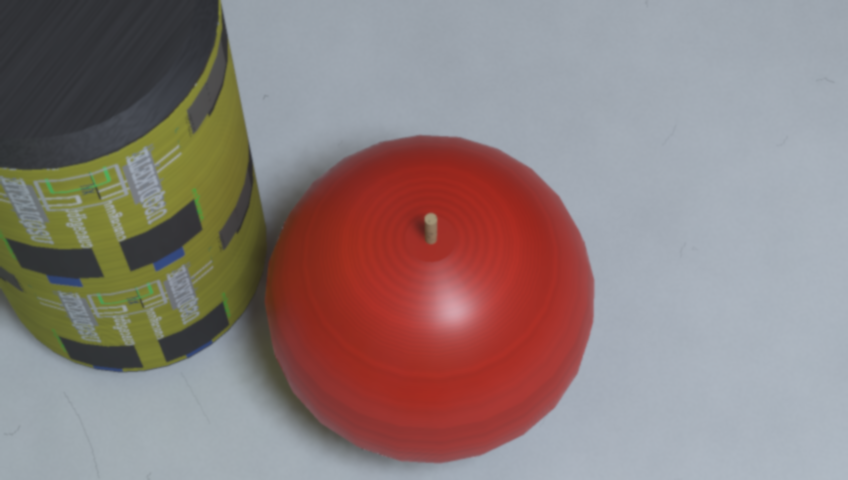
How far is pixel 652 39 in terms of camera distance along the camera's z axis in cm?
47.1

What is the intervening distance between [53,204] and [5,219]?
1.6 cm

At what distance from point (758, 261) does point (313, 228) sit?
0.124 m

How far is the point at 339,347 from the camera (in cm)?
37.5

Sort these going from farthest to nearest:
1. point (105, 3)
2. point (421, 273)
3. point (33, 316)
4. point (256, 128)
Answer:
point (256, 128)
point (33, 316)
point (421, 273)
point (105, 3)

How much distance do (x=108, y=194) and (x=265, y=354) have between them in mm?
104

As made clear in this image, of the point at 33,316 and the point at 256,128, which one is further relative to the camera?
the point at 256,128

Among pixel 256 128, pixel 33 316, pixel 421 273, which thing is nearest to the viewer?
pixel 421 273

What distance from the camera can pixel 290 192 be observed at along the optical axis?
0.454 m

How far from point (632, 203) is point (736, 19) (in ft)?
0.202

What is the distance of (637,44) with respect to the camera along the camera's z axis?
471mm

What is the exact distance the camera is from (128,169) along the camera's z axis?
33.6 cm

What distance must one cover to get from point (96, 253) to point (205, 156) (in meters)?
0.031

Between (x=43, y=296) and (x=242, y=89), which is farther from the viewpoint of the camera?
(x=242, y=89)

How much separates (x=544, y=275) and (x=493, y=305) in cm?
1.4

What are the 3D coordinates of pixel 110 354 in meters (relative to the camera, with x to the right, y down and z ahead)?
(-0.073, 0.027, 0.418)

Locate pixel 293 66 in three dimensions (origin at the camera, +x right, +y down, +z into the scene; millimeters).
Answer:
(-34, -46, 468)

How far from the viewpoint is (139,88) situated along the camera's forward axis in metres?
0.327

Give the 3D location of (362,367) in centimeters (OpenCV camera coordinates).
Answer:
(-1.3, 2.7, 37.4)

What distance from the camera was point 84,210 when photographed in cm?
34.4

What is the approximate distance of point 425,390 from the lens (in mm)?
373

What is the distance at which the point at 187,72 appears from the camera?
0.332 m

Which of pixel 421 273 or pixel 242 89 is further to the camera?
pixel 242 89
